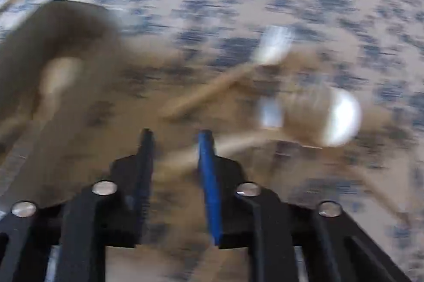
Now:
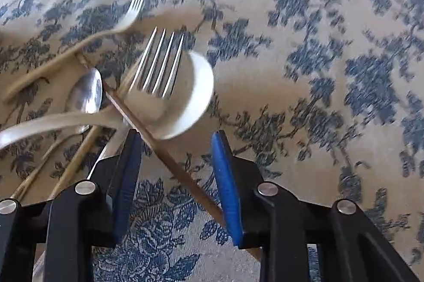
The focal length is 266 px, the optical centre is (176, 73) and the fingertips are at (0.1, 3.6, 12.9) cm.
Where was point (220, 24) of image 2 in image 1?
[331, 65]
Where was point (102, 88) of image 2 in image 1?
[282, 112]
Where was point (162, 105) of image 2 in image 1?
[321, 124]
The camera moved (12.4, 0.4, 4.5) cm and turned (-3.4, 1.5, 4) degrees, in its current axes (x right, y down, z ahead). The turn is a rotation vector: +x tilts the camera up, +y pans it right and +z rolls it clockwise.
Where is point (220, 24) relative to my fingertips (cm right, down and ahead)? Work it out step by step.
Match in image 1: (331, 65)
Lens distortion: too large to triangulate
Estimated depth ≈ 20.7 cm
Right of the camera = (x - centre x) · depth / focal length = (220 - 176) · 20.7 / 266 = 3.4 cm
Down from the camera = (y - centre y) · depth / focal length = (24 - 73) · 20.7 / 266 = -3.8 cm
Offset = (right, down, depth) - fingertips = (3.4, -3.8, 20.7) - (0.1, 3.6, 12.9) = (3.3, -7.4, 7.8) cm
If I closed now, would that point be between the fingertips? no
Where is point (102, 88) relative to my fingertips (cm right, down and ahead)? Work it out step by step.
Match in image 1: (282, 112)
Lens distortion: small
Corrected for the turn = (282, 112) rotated by (3.4, -1.5, -4) degrees = (275, 89)
Parallax in x = 275 - 102 = 173 px
Pixels from centre = 275 - 176 = 99 px
Depth = (focal length · move right - pixels from centre · move ahead) / parallax = (266 · 12.4 - 99 · 4.5) / 173 = (3298.4 - 445.5) / 173 = 2852.9 / 173 = 16.5 cm
Right of the camera = (x - centre x) · depth / focal length = (102 - 176) · 16.5 / 266 = -4.6 cm
Down from the camera = (y - centre y) · depth / focal length = (88 - 73) · 16.5 / 266 = 0.9 cm
Offset = (right, down, depth) - fingertips = (-4.6, 0.9, 16.5) - (0.1, 3.6, 12.9) = (-4.7, -2.7, 3.6) cm
If I closed now, would that point be between the fingertips? no
